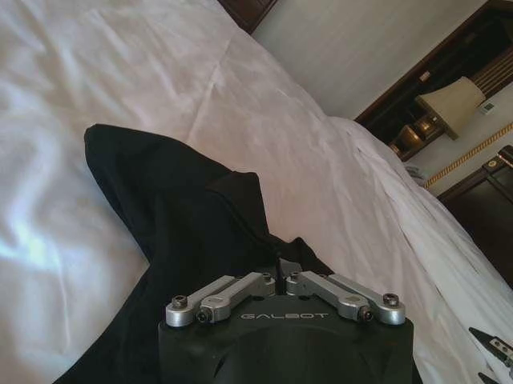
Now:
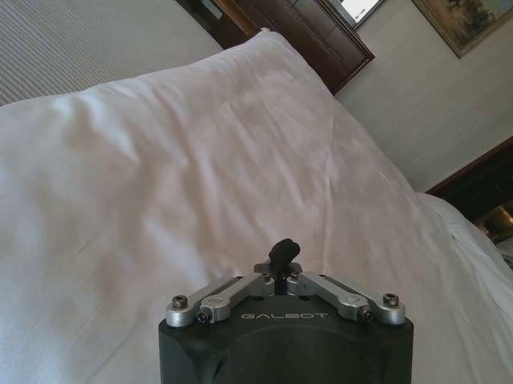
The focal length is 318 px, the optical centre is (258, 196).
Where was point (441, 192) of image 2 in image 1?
[362, 121]
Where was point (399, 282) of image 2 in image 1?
[279, 164]
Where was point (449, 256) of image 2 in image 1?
[344, 157]
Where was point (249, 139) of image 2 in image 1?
[120, 42]
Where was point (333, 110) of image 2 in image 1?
[233, 35]
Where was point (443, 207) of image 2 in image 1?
[352, 126]
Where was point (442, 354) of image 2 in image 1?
[314, 214]
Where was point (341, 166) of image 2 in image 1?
[230, 77]
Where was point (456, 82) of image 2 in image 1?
[367, 12]
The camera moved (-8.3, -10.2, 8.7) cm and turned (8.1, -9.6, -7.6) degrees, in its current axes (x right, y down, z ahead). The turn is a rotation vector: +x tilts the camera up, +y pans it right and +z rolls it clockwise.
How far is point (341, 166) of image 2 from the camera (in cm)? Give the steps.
In image 1: (230, 77)
Lens distortion: small
Corrected for the turn = (230, 77) rotated by (-8.1, 9.6, 7.6) degrees = (296, 127)
Disparity in x = 296 - 341 = -45 px
Pixels from centre = 296 - 258 = 38 px
Depth = (focal length * move right - pixels from centre * move ahead) / disparity = (318 * (-8.3) - 38 * 8.7) / (-45) = (-2639.4 - 330.6) / (-45) = -2970 / (-45) = 66.0 cm
